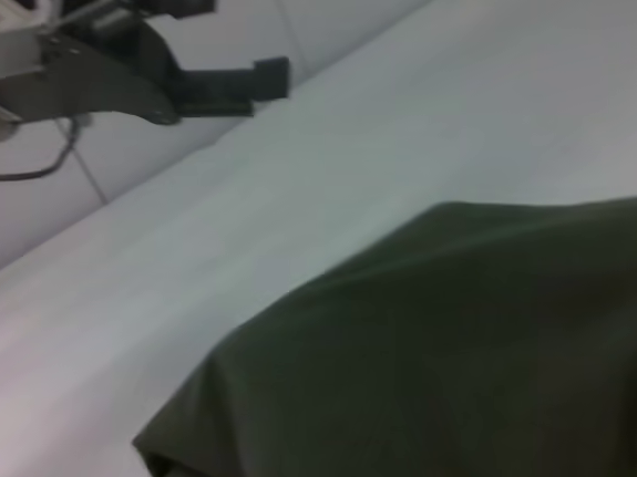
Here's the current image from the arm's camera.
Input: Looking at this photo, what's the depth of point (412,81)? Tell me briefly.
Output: Point (412,81) is at a depth of 81.0 cm.
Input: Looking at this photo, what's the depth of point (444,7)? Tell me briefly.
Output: Point (444,7) is at a depth of 113.3 cm.
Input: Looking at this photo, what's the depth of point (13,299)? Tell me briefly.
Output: Point (13,299) is at a depth of 69.0 cm.
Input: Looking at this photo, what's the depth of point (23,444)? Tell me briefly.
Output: Point (23,444) is at a depth of 42.5 cm.
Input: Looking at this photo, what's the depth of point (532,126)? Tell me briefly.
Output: Point (532,126) is at a depth of 53.8 cm.
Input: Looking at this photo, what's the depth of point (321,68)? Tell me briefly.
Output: Point (321,68) is at a depth of 110.7 cm.
